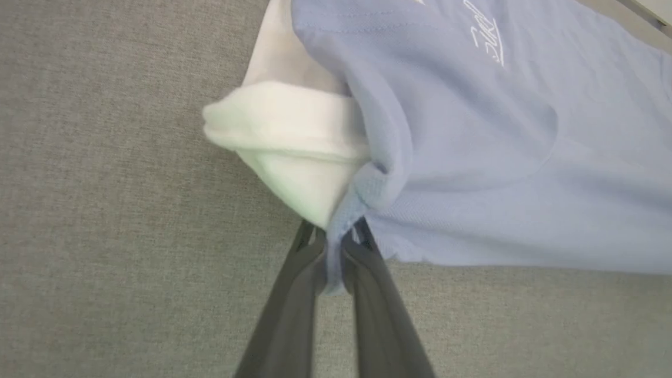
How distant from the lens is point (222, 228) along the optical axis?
0.491 ft

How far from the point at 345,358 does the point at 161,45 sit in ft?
0.664

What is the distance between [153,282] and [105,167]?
0.061 metres

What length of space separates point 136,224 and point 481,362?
0.230 m

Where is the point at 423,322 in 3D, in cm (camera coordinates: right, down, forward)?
(5.5, 8.5, 18.5)

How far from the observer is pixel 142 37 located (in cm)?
14.6

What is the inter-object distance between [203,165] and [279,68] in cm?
6.8

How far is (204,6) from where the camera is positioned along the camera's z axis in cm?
15.9

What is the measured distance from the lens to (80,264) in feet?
0.420

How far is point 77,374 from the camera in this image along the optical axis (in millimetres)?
125

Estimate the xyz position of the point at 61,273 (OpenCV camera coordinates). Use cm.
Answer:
(-12.8, 4.0, 12.5)

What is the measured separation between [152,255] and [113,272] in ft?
0.062

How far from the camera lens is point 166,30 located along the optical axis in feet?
0.493

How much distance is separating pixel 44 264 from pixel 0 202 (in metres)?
0.035

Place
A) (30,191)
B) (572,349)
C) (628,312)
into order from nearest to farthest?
(30,191) → (572,349) → (628,312)

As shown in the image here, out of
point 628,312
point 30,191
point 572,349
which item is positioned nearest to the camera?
point 30,191

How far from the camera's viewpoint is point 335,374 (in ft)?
0.540

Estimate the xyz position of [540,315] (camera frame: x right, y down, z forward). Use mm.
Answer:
(154, 96, 220)

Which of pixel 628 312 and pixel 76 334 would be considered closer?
pixel 76 334

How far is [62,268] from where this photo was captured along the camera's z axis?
125mm

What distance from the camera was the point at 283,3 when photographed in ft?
0.562

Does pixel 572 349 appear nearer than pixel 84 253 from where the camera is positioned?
No
